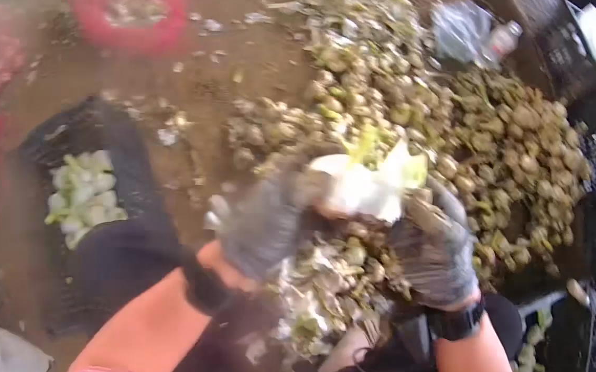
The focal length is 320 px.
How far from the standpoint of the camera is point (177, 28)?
77.5cm

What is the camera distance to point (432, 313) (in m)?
0.268

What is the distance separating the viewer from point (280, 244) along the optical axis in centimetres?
26.6

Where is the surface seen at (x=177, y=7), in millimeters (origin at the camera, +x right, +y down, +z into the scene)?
(-327, -514, 773)

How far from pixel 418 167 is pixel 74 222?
25.72 inches

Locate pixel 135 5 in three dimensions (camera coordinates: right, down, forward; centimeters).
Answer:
(-45.2, -53.1, 73.8)

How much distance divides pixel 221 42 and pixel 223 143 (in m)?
0.302

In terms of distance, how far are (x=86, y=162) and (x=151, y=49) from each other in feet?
1.195

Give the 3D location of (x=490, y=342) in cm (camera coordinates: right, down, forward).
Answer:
(21.0, 16.1, 26.8)

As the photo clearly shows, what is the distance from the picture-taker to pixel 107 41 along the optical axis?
74.2 centimetres

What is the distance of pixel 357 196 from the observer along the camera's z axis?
0.856 feet

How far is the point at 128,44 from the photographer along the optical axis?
0.754 metres

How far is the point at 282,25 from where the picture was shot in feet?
2.663

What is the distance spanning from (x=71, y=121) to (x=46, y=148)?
89 mm

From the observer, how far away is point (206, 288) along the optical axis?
0.896 feet

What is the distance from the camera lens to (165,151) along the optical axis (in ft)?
2.346
